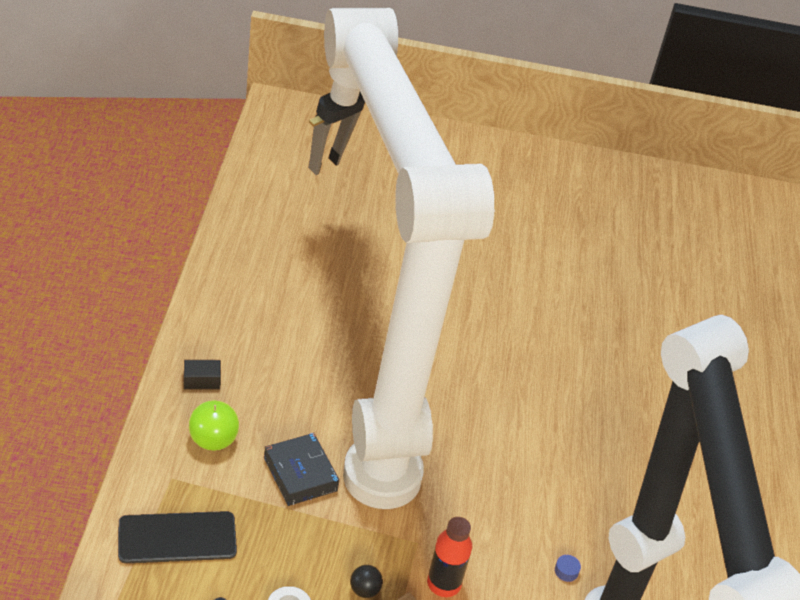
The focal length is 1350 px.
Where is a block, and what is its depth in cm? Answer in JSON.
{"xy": [202, 374], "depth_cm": 195.4}
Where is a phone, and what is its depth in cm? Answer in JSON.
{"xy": [176, 537], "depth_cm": 177.1}
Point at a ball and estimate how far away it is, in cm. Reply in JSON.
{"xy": [366, 581], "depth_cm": 172.4}
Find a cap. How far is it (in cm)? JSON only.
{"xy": [567, 568], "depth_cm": 180.9}
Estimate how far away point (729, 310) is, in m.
2.249
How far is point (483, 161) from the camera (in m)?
2.454
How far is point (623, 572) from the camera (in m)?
1.661
